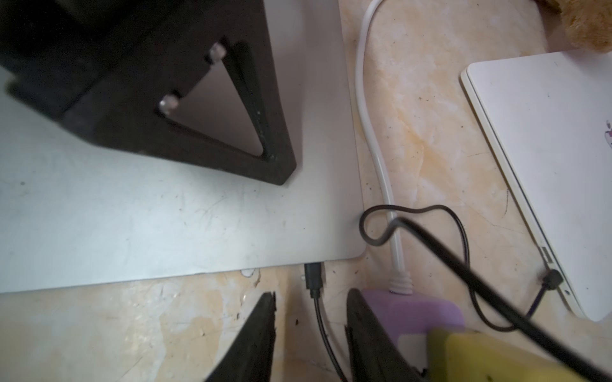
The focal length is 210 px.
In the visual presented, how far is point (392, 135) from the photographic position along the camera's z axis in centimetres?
17.2

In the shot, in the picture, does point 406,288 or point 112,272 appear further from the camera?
point 406,288

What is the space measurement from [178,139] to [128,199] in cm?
6.4

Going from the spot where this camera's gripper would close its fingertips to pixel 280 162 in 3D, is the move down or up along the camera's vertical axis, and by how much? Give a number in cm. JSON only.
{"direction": "up", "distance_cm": 6.3}

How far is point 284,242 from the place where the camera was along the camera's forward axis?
4.72 inches

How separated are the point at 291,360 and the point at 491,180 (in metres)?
0.204

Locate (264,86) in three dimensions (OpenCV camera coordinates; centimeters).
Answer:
(-1.7, -3.8, 8.5)

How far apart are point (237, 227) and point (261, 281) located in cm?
3.3

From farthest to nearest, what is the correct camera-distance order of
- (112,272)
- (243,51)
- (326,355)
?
(326,355)
(112,272)
(243,51)

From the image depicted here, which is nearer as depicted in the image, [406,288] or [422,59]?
[406,288]

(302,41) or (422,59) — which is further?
(422,59)

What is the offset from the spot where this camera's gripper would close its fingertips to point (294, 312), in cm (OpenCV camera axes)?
(-0.8, 1.6, 2.8)

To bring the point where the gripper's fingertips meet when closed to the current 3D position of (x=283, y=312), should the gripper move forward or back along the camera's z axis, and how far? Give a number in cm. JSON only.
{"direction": "forward", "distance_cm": 2.7}

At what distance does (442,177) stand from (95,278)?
0.733 feet

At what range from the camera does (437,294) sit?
147mm

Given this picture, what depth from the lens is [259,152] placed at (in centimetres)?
12.8

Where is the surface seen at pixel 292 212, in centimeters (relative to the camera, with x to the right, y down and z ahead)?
(-0.9, 1.3, 12.5)

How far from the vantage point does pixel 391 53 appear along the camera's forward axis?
0.638ft

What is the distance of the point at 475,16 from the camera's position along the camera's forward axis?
241 millimetres

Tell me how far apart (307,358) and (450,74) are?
0.825 ft

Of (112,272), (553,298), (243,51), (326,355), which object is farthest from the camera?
(553,298)

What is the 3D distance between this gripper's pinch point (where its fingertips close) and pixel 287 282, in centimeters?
3.4

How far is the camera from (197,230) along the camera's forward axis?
11.1 centimetres

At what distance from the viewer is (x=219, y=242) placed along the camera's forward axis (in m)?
0.112

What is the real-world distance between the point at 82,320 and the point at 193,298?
0.047 metres

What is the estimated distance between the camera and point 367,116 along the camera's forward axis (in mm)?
163

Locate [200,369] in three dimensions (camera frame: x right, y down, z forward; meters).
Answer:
(-0.053, 0.084, 0.107)
